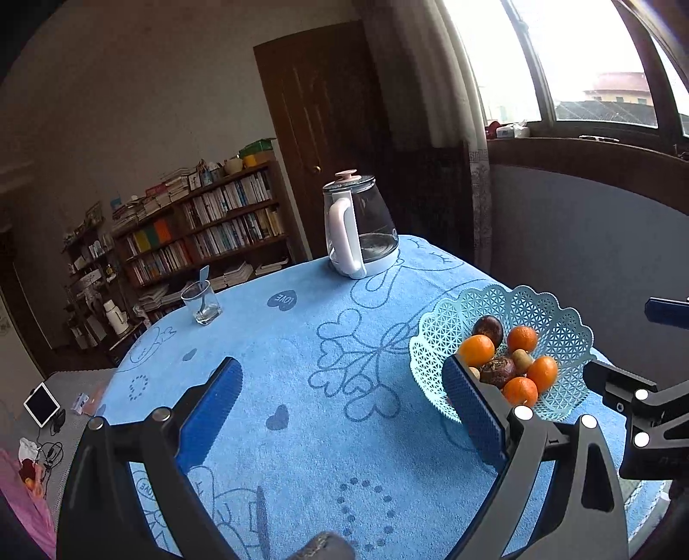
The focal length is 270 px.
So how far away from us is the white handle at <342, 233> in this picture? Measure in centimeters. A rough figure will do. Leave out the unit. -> 43
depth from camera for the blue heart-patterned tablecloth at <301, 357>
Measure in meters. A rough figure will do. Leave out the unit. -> 0.36
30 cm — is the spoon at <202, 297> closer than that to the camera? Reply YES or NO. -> NO
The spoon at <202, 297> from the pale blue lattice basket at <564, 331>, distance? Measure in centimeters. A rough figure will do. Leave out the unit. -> 61
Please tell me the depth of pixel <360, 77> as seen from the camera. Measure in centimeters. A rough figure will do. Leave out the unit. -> 145
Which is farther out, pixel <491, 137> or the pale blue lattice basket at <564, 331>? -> pixel <491, 137>
